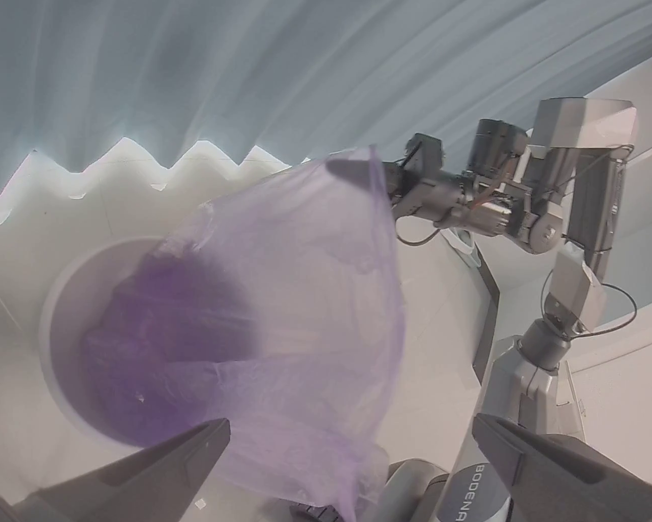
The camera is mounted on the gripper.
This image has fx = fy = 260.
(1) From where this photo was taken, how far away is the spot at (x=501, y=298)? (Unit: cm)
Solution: About 164.6 cm
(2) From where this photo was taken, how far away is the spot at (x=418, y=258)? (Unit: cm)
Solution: About 125.3 cm
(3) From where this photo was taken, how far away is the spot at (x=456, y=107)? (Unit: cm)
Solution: About 91.7 cm
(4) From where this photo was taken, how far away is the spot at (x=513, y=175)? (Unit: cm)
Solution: About 23.6 cm
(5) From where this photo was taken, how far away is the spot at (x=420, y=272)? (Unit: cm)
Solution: About 119.3 cm
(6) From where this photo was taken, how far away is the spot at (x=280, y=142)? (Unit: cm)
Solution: About 83.1 cm
